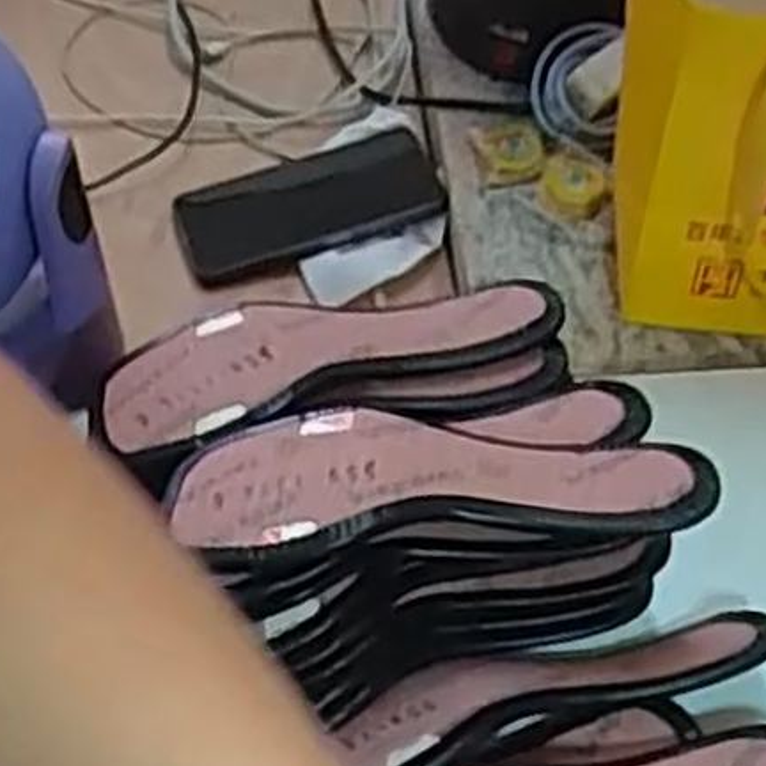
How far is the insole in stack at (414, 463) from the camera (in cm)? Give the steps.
Opposite edges: (165, 506), (710, 466)
True span ≈ 22.4 cm
Span in pixels = √((710 − 165)² + (506 − 466)²) = 546 px
Focal length ≈ 1330 px
Depth = focal length × true span / span in pixels = 1330 × 22.4 / 546 = 54.6 cm
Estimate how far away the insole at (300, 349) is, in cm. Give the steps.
Opposite edges: (99, 416), (551, 288)
True span ≈ 21.7 cm
Span in pixels = √((551 − 99)² + (416 − 288)²) = 470 px
Depth = focal length × true span / span in pixels = 1330 × 21.7 / 470 = 61.4 cm
